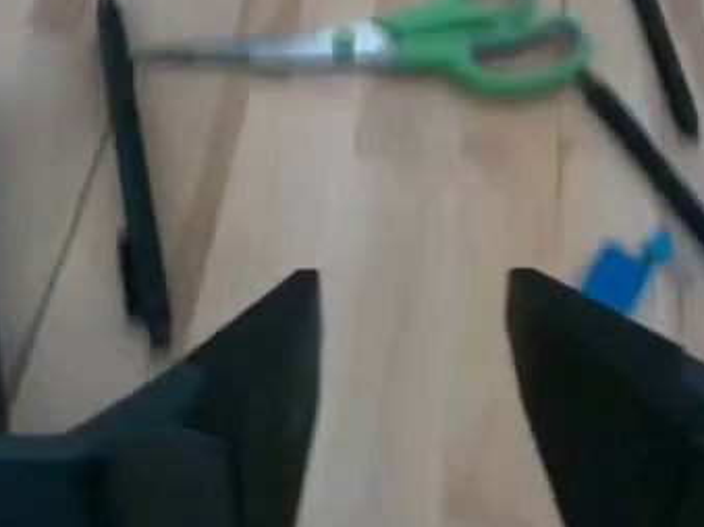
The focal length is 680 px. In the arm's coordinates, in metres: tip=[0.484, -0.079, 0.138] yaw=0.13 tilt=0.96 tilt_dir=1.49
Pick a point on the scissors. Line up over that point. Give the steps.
Scissors: pixel (453, 32)
Where the gripper would land: (278, 449)
Error right in the image: about 0.062 m
Error up in the image: about 0.172 m
Image right, in the arm's axes = (cos(yaw), sin(yaw)) = (cos(0.13), sin(0.13)) = (0.992, 0.130)
Image up, in the arm's axes = (-sin(yaw), cos(yaw)) = (-0.130, 0.992)
Move = error right * image right + error up * image up = 0.062 * (0.992, 0.130) + 0.172 * (-0.130, 0.992) = (0.039, 0.179) m
Target = tip + move = (0.484, -0.079) + (0.039, 0.179) = (0.523, 0.100) m
Length of the move = sqrt(0.039^2 + 0.179^2) = 0.183 m
Lined up to begin with (within 0.02 m)? 0.183 >= 0.02, so no
